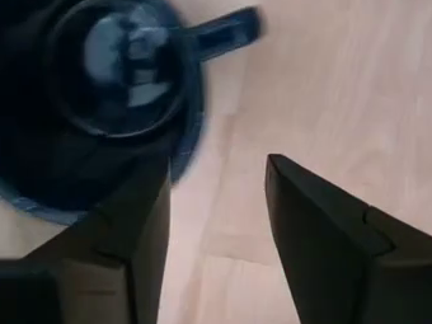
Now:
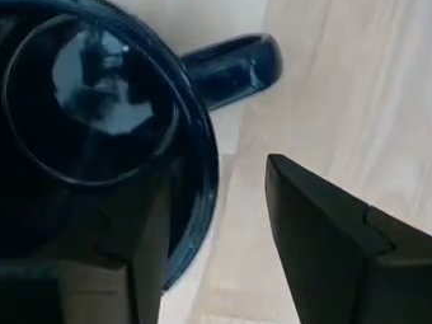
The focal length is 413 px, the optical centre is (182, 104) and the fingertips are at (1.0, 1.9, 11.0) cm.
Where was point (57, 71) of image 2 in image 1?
[89, 44]
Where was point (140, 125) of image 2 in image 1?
[155, 99]
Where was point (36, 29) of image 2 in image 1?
[78, 4]
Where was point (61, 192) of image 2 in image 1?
[92, 137]
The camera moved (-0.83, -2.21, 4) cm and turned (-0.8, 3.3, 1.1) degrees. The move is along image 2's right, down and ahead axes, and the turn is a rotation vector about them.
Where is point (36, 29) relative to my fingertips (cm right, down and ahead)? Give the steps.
Same point in image 1: (78, 4)
Lens distortion: small
Corrected for the turn = (78, 4) rotated by (0.8, -3.3, -1.1) degrees = (50, -2)
Shift in y = -2 − 29 = -31 px
Pixels from centre = -2 − 104 = -106 px
Depth = (focal length × move down − pixels from centre × move ahead) / shift = (413 × (-2.21) − (-106) × 4) / (-31) = (-912.73 − (-424)) / (-31) = -488.73 / (-31) = 15.8 cm
Right of the camera = (x − centre x) × depth / focal length = (36 − 182) × 15.8 / 413 = -5.6 cm
Down from the camera = (y − centre y) × depth / focal length = (29 − 104) × 15.8 / 413 = -2.9 cm
Offset = (right, down, depth) − fingertips = (-5.6, -2.9, 15.8) − (1.0, 1.9, 11.0) = (-6.6, -4.8, 4.8) cm
If I closed now, would that point be between the fingertips? no
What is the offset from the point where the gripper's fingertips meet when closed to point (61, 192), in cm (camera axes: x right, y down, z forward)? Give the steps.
Same point in image 1: (92, 137)
Lens distortion: small
Corrected for the turn = (92, 137) rotated by (0.8, -3.3, -1.1) degrees = (67, 134)
Shift in y = 134 − 192 = -58 px
Pixels from centre = 134 − 104 = 30 px
Depth = (focal length × move down − pixels from centre × move ahead) / shift = (413 × (-2.21) − 30 × 4) / (-58) = (-912.73 − 120) / (-58) = -1032.73 / (-58) = 17.8 cm
Right of the camera = (x − centre x) × depth / focal length = (61 − 182) × 17.8 / 413 = -5.2 cm
Down from the camera = (y − centre y) × depth / focal length = (192 − 104) × 17.8 / 413 = 3.8 cm
Offset = (right, down, depth) − fingertips = (-5.2, 3.8, 17.8) − (1.0, 1.9, 11.0) = (-6.2, 1.9, 6.8) cm
If I closed now, would that point be between the fingertips? no
